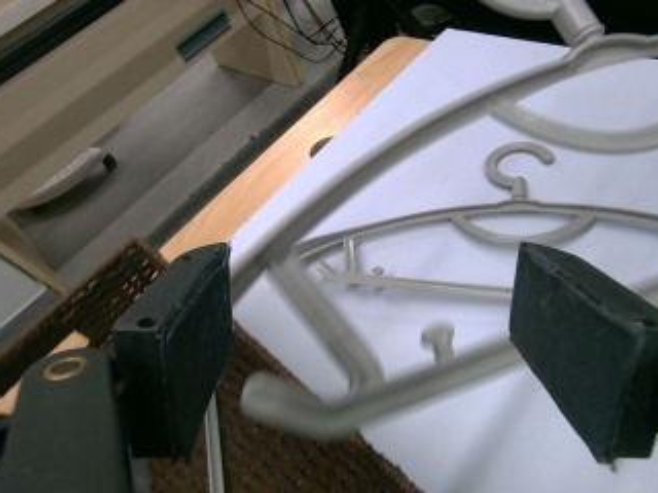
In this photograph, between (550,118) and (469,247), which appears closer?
(469,247)

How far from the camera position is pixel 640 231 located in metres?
0.36

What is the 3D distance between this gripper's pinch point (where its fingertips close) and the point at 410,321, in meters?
0.27

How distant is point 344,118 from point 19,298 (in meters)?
1.26

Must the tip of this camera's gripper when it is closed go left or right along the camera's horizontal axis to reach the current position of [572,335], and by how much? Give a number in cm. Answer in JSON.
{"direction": "right", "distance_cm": 3.5}

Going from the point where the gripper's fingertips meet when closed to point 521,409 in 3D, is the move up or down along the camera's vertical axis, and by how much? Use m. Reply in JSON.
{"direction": "down", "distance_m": 0.107}

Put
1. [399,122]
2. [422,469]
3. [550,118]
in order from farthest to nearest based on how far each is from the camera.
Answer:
[399,122], [550,118], [422,469]

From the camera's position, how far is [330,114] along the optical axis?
61.9 cm

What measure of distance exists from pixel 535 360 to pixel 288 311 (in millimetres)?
336

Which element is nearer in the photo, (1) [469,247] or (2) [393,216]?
(1) [469,247]

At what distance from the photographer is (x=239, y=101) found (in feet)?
6.14

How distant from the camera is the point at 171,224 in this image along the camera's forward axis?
1.52 metres

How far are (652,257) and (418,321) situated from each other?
0.616 ft

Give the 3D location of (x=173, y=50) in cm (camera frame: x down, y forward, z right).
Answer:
(-62.5, 141.0, -49.4)

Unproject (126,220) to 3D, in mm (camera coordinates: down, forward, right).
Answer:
(-93, 1609, -735)

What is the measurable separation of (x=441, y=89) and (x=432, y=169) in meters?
0.14

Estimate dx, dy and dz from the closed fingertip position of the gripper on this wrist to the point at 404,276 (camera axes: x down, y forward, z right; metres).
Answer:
(0.020, 0.290, 0.059)

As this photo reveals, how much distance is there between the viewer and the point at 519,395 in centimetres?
31.6

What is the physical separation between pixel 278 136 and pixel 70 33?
80.9 centimetres

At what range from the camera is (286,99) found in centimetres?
177.2

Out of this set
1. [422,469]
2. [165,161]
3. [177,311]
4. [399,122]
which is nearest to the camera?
[177,311]

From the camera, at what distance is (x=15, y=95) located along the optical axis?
1.17 metres

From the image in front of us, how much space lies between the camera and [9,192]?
4.096 feet

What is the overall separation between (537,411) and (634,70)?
385 millimetres

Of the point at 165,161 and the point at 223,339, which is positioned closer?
the point at 223,339

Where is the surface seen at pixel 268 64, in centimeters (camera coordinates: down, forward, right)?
(-74.1, 181.2, -24.7)

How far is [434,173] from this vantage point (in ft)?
1.53
